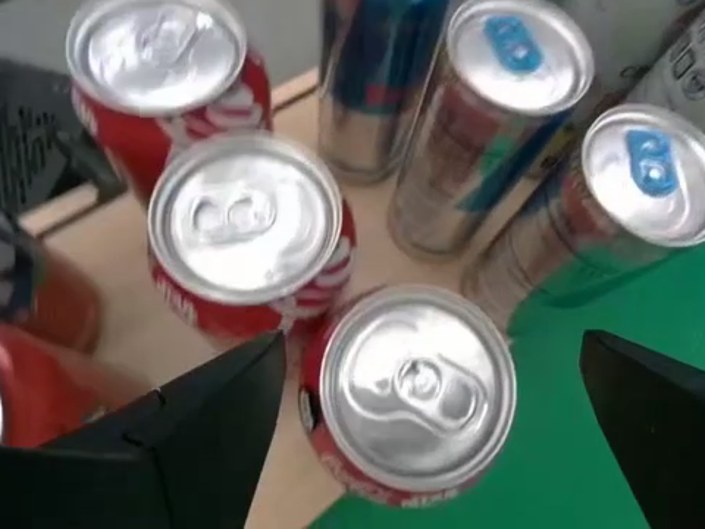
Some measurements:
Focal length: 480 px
Input: The surface at x=536, y=130 to the surface at x=22, y=426, how far? Tell me briefly.
Output: roughly 6.6 inches
Input: distance from camera to the surface at x=141, y=47? Answer in a sentence.
Output: I'd say 6.1 inches.
Input: How much deeper does the surface at x=313, y=296 sit in the image than the surface at x=326, y=423? Tell me briefly.
Output: Estimated 0.8 inches.
Input: Is the surface at x=520, y=31 nearer than 8.7 inches to the camera or not? Yes or no?
Output: Yes.
Input: How much larger is the depth of the surface at x=536, y=130 than that of the surface at x=22, y=426? Tell me briefly.
Output: Something like 1.6 inches.
Input: Can you tell how far the surface at x=638, y=200 is from the camera? Answer in a sentence.
Output: It's about 5.5 inches away.
